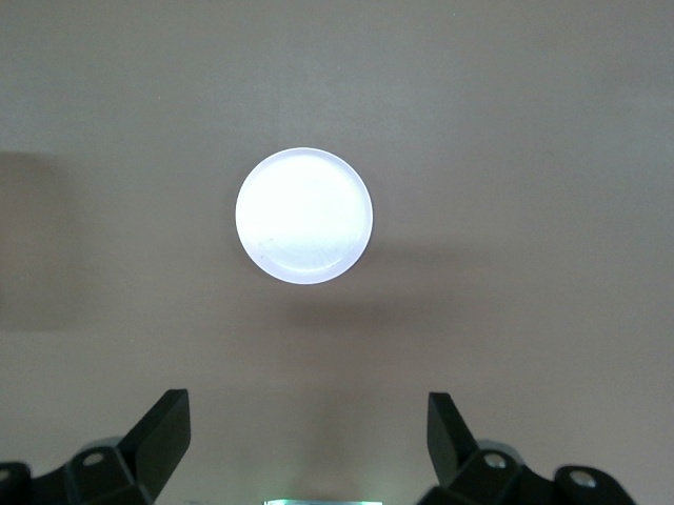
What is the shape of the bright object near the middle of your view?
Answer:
It is round, like a circle.
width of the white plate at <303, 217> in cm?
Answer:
18.5
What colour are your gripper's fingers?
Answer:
Your gripper's fingers are black.
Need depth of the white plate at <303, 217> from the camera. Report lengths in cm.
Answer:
56.0
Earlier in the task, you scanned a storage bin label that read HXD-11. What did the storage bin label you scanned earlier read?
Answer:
It read HXD-11.
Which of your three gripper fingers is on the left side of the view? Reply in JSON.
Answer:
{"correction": "Only two gripper fingers are visible, not three", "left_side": "one black finger at the lower left"}
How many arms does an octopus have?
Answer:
An octopus has eight arms.
